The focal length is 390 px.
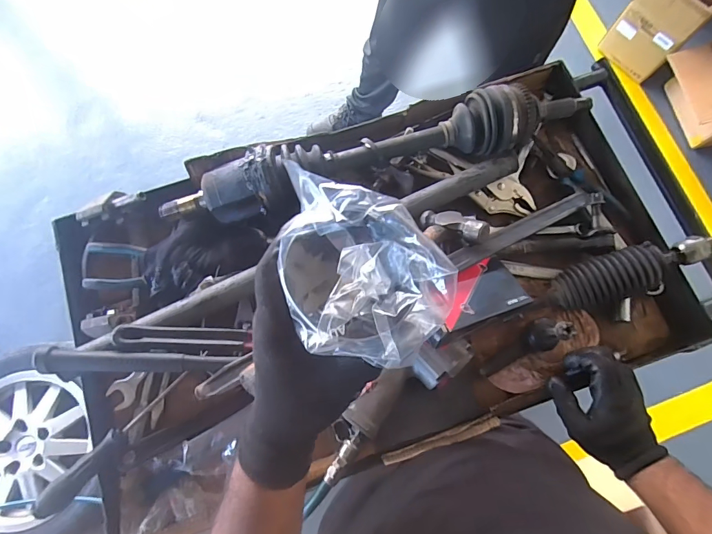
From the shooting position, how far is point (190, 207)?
0.565 metres

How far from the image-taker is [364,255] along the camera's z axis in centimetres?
23.6

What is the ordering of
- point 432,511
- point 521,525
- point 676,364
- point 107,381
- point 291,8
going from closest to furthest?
point 521,525, point 432,511, point 107,381, point 676,364, point 291,8

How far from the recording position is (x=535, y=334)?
0.516 m

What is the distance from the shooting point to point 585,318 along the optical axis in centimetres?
55.3

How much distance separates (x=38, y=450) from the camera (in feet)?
3.647

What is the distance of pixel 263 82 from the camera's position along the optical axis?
1760mm

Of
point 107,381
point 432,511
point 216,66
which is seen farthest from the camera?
point 216,66

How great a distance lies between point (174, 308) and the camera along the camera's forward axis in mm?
493

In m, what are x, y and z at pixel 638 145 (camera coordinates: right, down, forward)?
(0.451, -0.194, 0.627)

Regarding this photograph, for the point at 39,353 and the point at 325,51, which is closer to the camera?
the point at 39,353

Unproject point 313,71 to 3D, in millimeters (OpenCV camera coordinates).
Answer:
(-193, -889, 1785)

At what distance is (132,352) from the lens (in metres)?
0.503

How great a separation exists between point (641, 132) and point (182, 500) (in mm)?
846

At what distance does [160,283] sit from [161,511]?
0.282 meters

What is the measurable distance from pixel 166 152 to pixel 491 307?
1603 millimetres

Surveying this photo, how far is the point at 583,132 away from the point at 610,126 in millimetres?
79

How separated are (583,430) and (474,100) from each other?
1.469ft

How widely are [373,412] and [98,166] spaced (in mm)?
1658

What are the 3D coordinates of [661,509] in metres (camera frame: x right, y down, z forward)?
(0.316, 0.251, 0.406)

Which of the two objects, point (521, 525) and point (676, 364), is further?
point (676, 364)

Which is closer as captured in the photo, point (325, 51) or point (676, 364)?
point (676, 364)

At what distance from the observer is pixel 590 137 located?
608 mm
